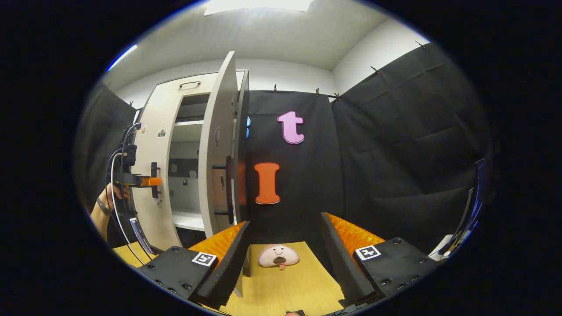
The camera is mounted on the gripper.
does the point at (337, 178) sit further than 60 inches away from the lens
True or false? false
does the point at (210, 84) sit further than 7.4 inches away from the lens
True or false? true
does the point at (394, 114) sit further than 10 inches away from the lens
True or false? true
